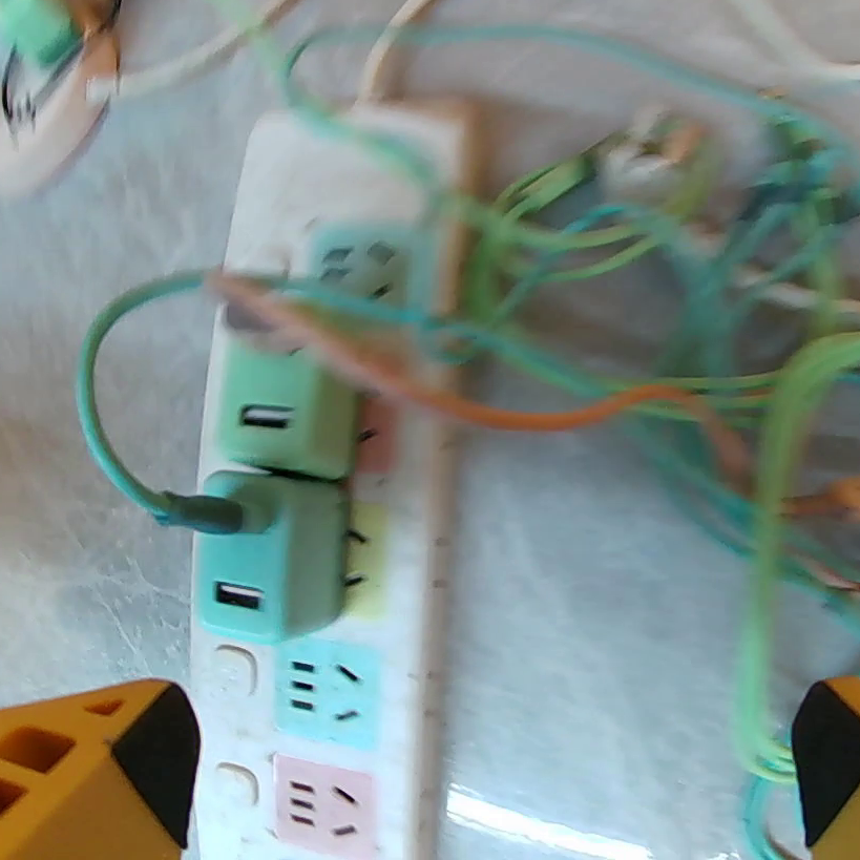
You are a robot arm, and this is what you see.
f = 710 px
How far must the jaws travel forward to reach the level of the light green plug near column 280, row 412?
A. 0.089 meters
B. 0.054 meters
A
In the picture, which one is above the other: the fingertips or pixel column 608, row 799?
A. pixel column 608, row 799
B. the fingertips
B
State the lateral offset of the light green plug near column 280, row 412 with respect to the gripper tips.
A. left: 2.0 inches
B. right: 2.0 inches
A
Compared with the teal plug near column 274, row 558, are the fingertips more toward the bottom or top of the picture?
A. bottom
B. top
A
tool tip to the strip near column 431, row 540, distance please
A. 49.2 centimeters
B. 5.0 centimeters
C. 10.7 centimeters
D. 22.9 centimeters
C
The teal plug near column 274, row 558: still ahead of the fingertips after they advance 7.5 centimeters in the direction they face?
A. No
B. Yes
A
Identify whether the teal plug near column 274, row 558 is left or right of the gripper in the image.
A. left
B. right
A
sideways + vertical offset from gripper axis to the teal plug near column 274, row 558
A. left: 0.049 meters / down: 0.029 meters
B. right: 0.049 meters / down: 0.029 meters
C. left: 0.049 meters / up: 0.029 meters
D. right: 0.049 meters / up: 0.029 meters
A
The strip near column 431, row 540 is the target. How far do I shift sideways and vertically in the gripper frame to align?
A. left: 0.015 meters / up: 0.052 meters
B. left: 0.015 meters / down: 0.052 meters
B
